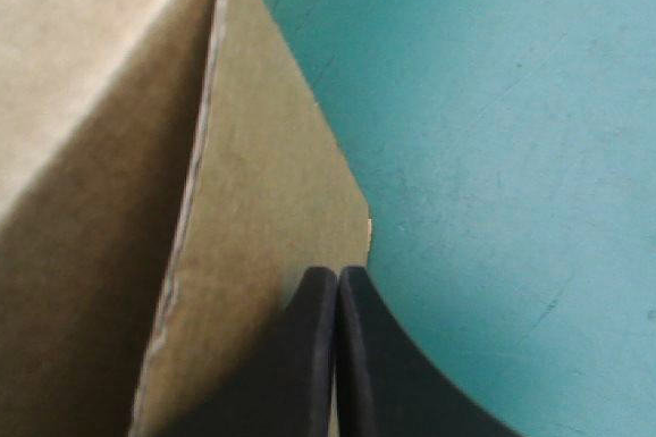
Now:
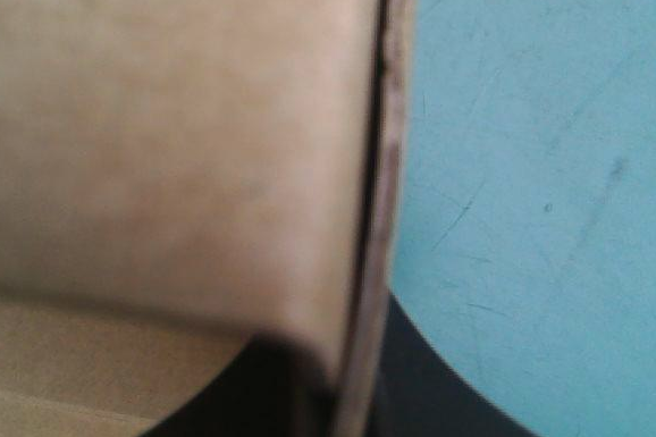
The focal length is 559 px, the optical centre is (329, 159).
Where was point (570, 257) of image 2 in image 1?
out of view
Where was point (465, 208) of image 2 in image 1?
[549, 307]
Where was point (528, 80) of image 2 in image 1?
[621, 164]
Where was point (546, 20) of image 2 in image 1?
[639, 101]
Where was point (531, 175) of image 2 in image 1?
[630, 273]
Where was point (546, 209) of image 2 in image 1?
[650, 314]
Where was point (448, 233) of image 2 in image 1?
[529, 335]
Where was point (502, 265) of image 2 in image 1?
[596, 379]
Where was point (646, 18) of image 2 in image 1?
out of view
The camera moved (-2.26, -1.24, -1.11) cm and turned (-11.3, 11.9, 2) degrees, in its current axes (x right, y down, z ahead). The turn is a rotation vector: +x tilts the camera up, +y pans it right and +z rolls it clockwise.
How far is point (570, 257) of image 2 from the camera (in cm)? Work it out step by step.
Match in image 1: out of view, so can't triangulate
Estimated depth ≈ 25.6 cm
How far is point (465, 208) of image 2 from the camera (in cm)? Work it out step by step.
Match in image 1: (549, 307)
Lens distortion: small
Corrected for the turn = (549, 307) rotated by (11.3, -11.9, -2) degrees = (421, 183)
Disparity in x = 421 − 465 = -44 px
Pixels from centre = 421 − 329 = 92 px
Depth = (focal length × move right − pixels from centre × move ahead) / disparity = (559 × (-2.26) − 92 × (-1.11)) / (-44) = (-1263.34 − (-102.12)) / (-44) = -1161.22 / (-44) = 26.4 cm
